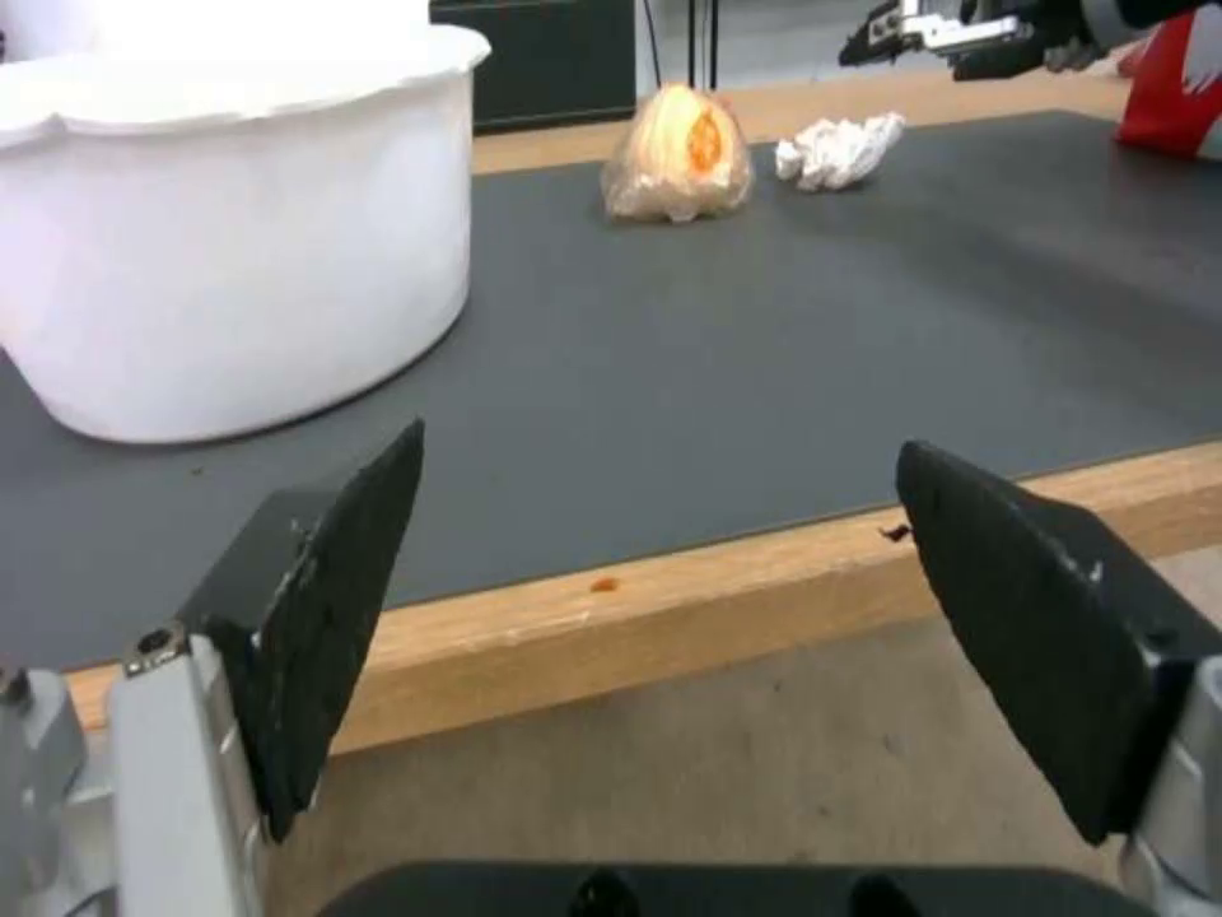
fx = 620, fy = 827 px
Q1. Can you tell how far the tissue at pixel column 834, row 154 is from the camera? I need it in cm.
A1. 41.6

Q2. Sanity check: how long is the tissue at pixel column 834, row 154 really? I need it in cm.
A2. 7.5

